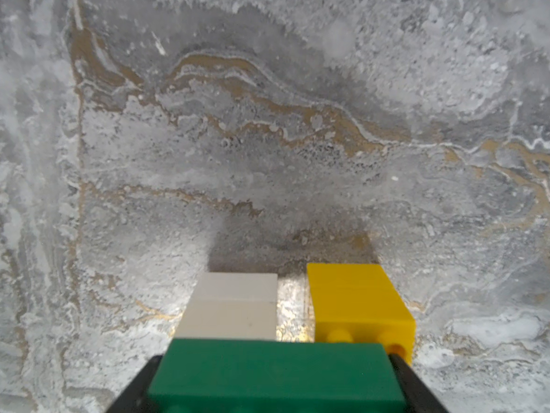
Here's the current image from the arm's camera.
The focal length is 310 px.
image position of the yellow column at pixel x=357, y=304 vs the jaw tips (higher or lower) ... higher
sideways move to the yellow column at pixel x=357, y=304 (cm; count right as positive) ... 2.5
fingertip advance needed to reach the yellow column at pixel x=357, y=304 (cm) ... 1.5
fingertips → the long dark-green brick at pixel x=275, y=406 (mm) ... 24
